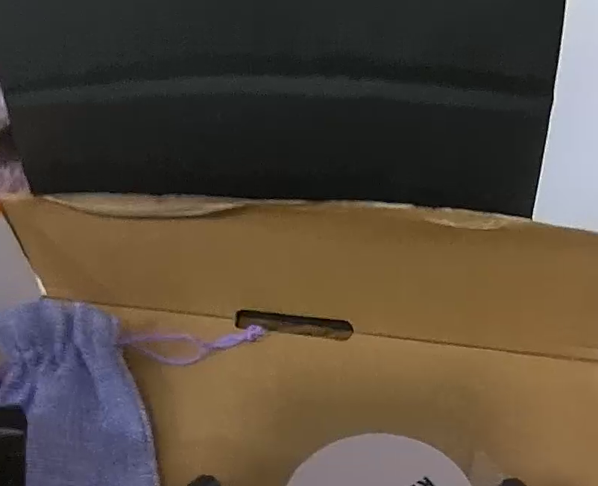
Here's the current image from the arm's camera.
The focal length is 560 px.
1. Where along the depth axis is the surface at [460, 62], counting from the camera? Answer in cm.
~18.0 cm
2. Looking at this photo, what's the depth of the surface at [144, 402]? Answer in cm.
~23.9 cm
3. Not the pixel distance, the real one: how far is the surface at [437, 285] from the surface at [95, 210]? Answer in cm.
~16.2 cm
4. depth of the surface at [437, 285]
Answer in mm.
~230 mm
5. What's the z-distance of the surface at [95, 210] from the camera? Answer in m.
~0.256 m
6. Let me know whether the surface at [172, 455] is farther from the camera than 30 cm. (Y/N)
N
